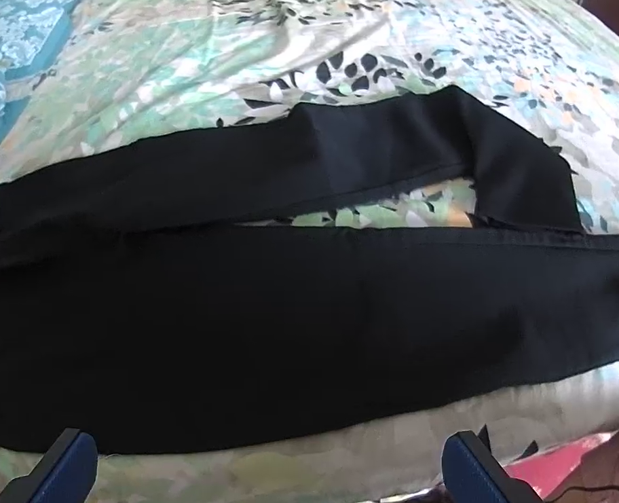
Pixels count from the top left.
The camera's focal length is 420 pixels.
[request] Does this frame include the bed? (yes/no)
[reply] yes
